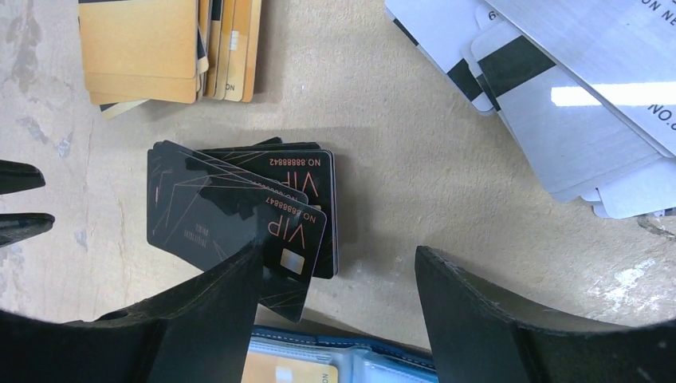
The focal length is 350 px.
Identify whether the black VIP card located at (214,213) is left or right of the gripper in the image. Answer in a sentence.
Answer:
To grasp the black VIP card located at (214,213), the jaws have to slide left.
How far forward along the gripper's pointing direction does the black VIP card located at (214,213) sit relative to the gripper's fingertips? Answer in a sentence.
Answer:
The approach-axis offset between the TCP and the black VIP card located at (214,213) is 2.2 centimeters.
